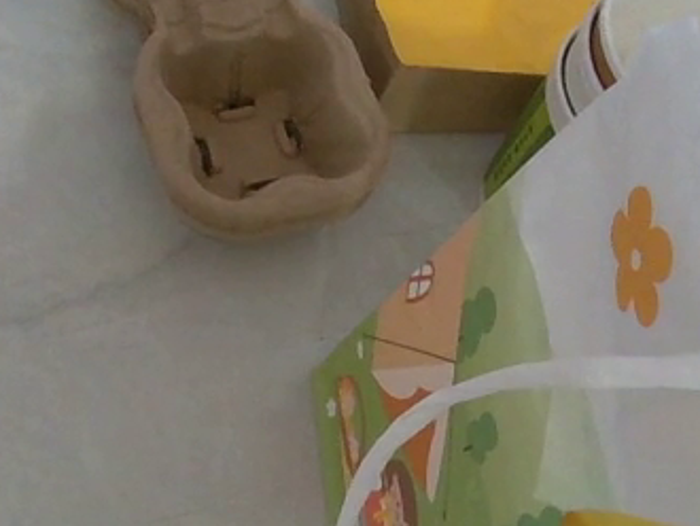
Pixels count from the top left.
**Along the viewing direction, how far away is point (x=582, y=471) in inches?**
I'd estimate 7.4 inches.

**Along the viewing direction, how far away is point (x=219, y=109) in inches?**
I'd estimate 15.7 inches.

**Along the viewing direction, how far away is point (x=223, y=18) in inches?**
I'd estimate 14.6 inches.

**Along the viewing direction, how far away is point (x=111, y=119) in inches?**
I'd estimate 15.9 inches.

